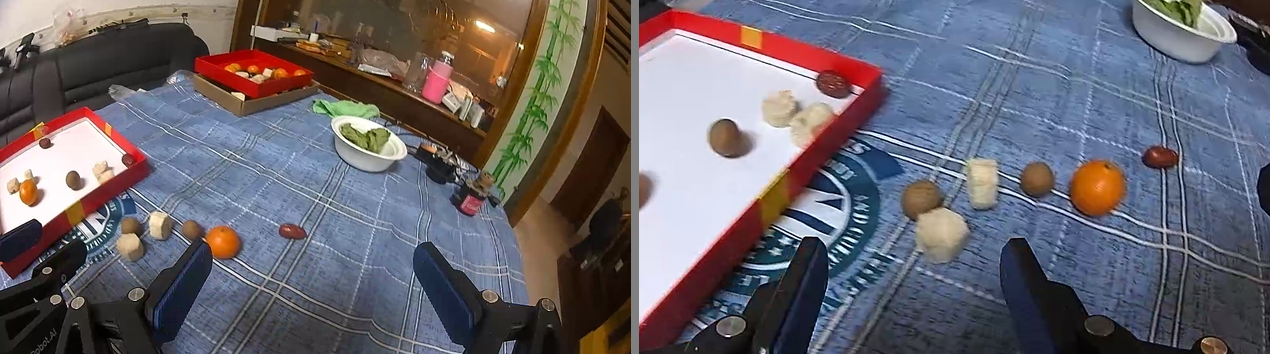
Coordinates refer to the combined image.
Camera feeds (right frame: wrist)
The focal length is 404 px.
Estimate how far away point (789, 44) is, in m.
0.319
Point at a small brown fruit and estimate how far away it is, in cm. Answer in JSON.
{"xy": [1037, 177], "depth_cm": 23.4}
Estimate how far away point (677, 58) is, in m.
0.336
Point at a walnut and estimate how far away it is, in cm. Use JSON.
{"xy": [921, 199], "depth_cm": 21.8}
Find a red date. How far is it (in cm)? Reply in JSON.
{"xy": [1160, 156], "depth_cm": 25.5}
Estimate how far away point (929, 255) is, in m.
0.202
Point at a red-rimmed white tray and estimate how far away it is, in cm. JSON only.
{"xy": [787, 193], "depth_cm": 22.0}
